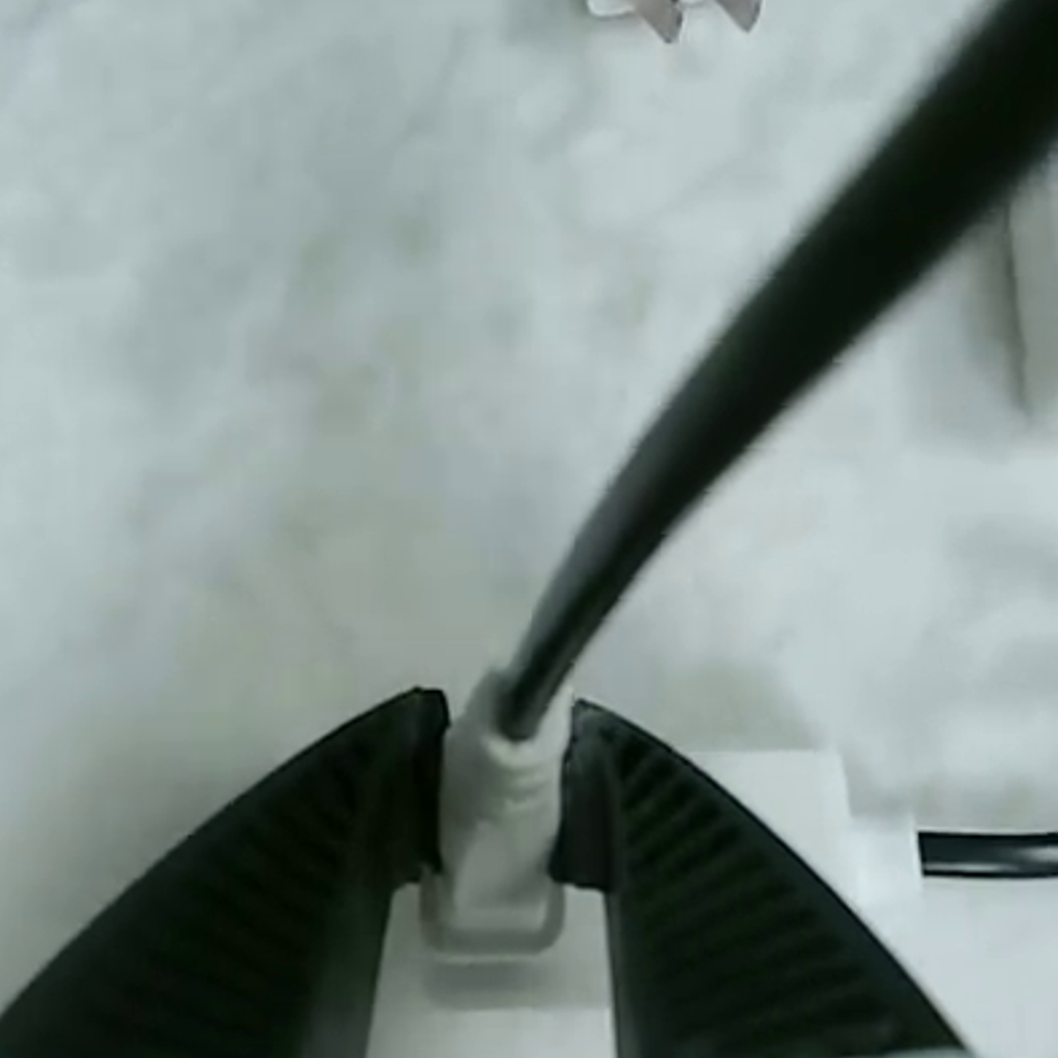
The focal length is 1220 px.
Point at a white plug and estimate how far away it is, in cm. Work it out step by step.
Pixel: (482, 849)
Edges: (439, 817), (560, 823)
Apparent size = √((560 − 439)² + (823 − 817)²) = 121 px
Physical size ≈ 1.3 cm
Distance = focal length × physical size / apparent size = 1220 × 1.3 / 121 = 13.1 cm
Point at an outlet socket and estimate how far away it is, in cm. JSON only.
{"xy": [788, 793], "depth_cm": 14.8}
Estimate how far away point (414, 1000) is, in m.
0.153
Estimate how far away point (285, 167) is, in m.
0.191
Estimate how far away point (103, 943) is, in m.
0.093
